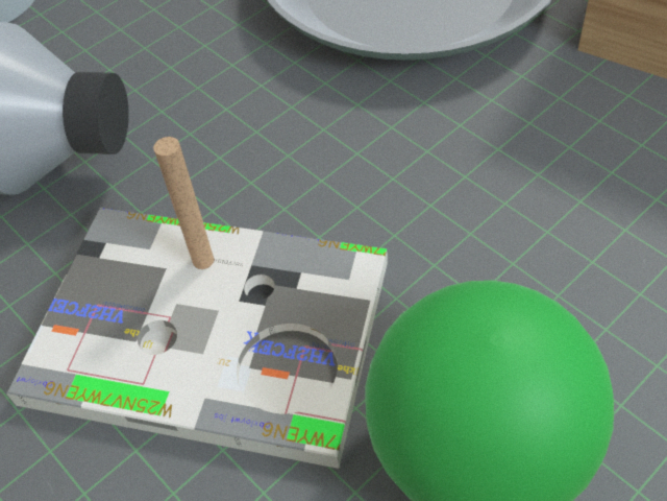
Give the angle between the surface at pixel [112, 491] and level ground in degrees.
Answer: 0
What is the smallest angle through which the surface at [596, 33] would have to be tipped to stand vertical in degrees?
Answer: 0
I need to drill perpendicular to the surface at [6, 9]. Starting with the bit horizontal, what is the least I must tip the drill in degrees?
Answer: 18
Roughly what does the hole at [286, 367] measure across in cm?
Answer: 3.3
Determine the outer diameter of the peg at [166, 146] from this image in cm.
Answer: 0.8
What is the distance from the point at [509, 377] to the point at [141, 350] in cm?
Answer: 13.0
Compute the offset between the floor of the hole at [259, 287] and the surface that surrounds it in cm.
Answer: 0.6
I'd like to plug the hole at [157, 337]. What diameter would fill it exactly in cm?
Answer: 1.3
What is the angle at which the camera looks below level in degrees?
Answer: 53
